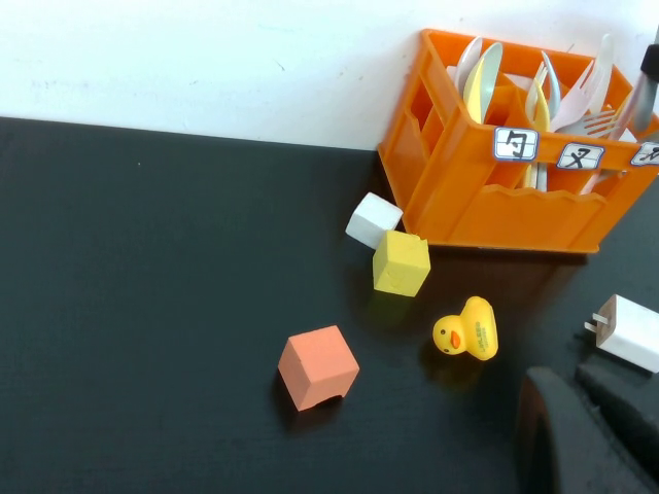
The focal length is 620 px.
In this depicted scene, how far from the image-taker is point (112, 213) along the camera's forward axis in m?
0.511

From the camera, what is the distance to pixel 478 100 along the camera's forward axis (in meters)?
0.505

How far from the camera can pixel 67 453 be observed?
1.201ft

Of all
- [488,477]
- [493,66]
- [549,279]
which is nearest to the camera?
[488,477]

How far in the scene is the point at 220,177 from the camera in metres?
0.580

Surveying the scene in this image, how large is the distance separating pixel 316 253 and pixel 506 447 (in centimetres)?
21.6

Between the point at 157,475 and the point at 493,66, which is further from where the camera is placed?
the point at 493,66

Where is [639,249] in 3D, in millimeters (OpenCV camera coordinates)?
(344, -7, 687)

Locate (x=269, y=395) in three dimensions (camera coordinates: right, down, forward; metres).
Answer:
(-0.039, 0.097, 0.430)

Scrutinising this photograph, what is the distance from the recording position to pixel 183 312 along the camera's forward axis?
1.506 ft

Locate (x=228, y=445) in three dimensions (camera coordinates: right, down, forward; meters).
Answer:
(-0.062, 0.120, 0.396)

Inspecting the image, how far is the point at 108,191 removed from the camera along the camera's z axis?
1.730ft

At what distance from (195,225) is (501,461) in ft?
0.994

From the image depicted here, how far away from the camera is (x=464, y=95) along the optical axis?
51.1 cm

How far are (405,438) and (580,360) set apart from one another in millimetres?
197

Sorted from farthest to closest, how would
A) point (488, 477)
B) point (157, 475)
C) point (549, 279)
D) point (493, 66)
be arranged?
point (549, 279), point (493, 66), point (488, 477), point (157, 475)

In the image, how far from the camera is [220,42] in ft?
1.800

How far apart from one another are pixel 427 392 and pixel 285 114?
0.310m

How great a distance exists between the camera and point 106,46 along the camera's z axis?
52.9cm

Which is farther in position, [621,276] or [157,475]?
[621,276]

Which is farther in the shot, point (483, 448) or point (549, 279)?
point (549, 279)

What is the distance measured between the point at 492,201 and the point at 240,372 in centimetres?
27.1

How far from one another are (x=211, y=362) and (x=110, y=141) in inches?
10.03
